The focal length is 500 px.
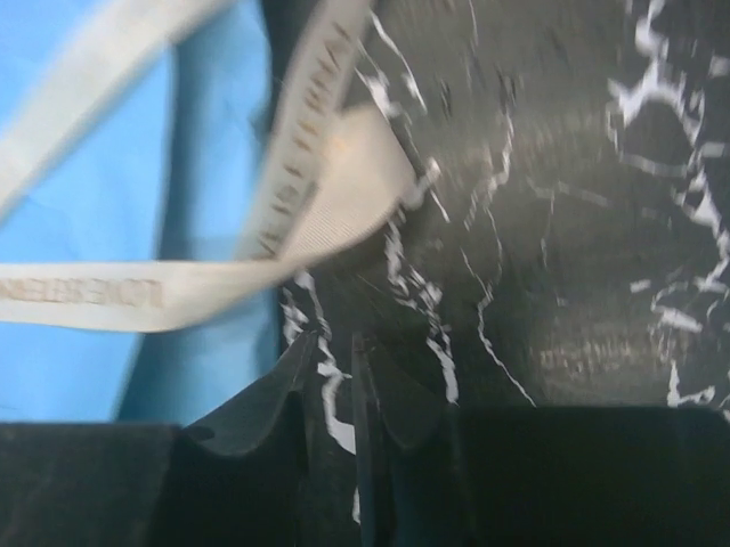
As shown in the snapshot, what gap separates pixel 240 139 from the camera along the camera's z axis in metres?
0.187

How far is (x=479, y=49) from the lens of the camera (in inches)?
7.18

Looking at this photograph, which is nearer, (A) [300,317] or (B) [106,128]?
(B) [106,128]

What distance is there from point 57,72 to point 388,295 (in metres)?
0.151

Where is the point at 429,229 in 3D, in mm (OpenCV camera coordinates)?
(24, -17, 193)

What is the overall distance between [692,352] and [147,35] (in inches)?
8.55

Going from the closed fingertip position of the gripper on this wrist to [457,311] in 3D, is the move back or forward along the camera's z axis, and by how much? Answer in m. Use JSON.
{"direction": "forward", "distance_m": 0.044}

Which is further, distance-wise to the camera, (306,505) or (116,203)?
(306,505)

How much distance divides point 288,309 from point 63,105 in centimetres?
11.7

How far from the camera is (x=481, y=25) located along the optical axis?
18.1cm

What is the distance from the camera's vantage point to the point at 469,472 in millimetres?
42

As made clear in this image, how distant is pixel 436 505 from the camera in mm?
53

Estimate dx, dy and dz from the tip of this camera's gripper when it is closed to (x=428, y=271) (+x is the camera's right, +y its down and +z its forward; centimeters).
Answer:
(4.0, -2.0, 4.6)

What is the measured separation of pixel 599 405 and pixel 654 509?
0.563 ft

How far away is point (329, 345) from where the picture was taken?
0.682 feet

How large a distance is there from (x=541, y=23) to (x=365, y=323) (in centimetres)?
12.7

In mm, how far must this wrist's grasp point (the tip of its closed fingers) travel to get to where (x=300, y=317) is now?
64

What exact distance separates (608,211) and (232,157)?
138 mm

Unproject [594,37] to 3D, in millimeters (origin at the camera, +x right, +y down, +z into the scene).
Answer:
(78, -81, 172)

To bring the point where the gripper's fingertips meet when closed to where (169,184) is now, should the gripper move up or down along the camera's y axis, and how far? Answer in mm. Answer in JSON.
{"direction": "up", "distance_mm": 52}

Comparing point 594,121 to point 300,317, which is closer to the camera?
point 594,121

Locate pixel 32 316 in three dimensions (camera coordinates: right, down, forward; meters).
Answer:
(-0.136, 0.017, 0.193)

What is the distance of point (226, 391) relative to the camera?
0.194m

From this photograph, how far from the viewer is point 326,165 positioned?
20.1cm

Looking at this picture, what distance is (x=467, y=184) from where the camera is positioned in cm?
18.7
